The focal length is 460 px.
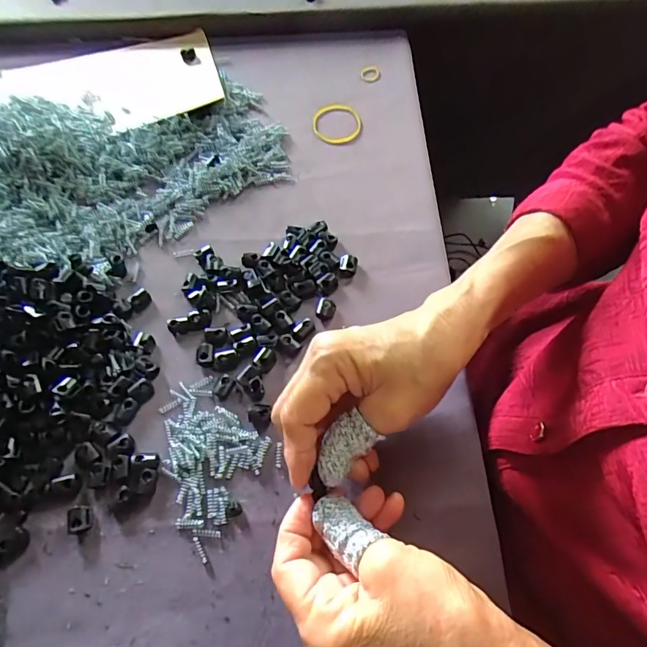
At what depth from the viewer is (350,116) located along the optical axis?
1.448 ft

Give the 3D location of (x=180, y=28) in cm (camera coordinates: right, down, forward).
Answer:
(-15.1, -31.3, 51.7)

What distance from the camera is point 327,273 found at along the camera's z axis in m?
0.343

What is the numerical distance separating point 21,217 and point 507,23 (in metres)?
0.521

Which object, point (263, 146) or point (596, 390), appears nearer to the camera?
point (596, 390)

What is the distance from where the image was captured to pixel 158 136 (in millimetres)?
421

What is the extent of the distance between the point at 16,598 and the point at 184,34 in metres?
0.530

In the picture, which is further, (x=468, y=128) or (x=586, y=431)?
(x=468, y=128)

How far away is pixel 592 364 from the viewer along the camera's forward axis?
0.799 feet

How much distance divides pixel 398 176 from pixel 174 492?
0.303 meters

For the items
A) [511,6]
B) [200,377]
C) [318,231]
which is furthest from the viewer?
[511,6]

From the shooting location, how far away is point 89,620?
0.246 meters

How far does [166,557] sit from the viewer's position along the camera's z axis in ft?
0.847

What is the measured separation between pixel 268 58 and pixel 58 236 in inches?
10.98

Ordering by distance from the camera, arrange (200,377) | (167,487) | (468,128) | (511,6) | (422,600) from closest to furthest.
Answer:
(422,600), (167,487), (200,377), (511,6), (468,128)

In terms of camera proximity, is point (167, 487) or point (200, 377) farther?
point (200, 377)

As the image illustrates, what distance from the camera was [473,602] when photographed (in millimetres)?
181

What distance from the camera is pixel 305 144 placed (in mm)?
426

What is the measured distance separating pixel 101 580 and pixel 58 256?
22.7cm

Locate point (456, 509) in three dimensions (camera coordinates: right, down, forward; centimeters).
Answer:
(7.7, 10.8, 25.7)

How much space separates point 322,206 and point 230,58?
0.227 m

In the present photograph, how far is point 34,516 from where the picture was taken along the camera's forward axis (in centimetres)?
27.5

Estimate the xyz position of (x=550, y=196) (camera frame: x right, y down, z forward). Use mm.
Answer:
(144, -80, 287)
